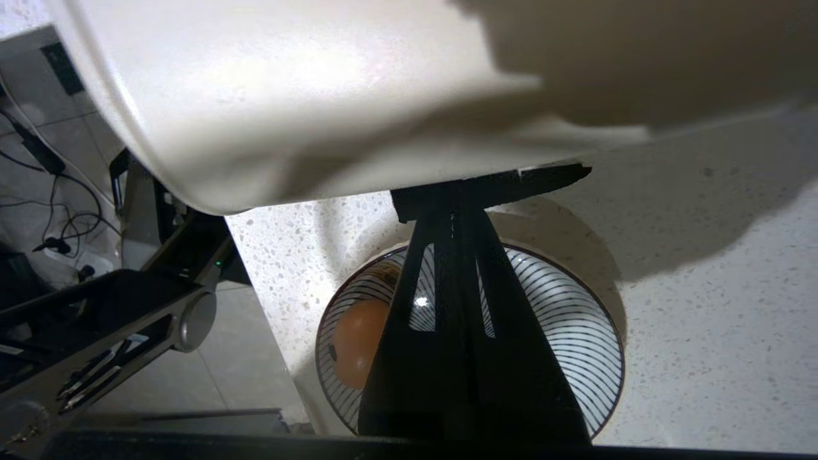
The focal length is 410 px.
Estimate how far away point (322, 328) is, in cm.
24.5
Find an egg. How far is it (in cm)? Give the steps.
Pixel: (359, 329)
Edges: (342, 382), (368, 299)
Apparent size = sqrt((368 - 342)^2 + (382 - 299)^2) = 87 px
Physical size ≈ 5.2 cm
Depth = focal length * physical size / apparent size = 410 * 5.2 / 87 = 24.5 cm
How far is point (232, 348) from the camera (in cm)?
131.0
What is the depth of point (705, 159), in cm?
20.8
